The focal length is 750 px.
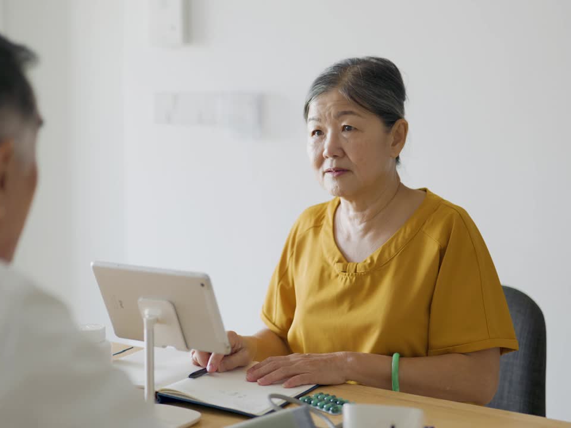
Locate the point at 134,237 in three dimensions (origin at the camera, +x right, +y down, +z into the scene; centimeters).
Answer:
(-71, 11, 349)

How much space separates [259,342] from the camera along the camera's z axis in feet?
6.15

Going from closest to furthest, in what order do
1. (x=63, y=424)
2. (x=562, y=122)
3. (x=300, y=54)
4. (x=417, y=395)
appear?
(x=63, y=424), (x=417, y=395), (x=562, y=122), (x=300, y=54)

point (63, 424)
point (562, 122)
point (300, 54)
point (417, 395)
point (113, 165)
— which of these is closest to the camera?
point (63, 424)

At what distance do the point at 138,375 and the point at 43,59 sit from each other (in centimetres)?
254

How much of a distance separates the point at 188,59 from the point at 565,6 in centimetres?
155

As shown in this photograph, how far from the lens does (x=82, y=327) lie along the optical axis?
171 centimetres

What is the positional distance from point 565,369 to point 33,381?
2199mm

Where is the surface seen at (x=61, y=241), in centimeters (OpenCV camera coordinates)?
(-118, 15, 388)

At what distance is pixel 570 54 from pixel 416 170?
25.5 inches

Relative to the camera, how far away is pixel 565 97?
247 cm

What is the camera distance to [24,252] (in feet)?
12.8

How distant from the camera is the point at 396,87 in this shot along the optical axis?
185 centimetres

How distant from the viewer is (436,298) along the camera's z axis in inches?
67.6

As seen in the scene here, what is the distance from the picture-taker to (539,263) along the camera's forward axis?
2.55 metres

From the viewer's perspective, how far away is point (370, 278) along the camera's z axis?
5.86 feet

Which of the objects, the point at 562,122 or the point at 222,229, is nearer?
the point at 562,122

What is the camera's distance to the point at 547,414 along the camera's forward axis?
2.56 meters

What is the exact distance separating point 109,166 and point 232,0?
1.10 metres

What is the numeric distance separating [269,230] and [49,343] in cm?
241

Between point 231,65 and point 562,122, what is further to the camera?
point 231,65

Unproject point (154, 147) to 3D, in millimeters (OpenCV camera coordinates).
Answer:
(-595, -305, 3383)

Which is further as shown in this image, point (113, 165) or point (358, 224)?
point (113, 165)
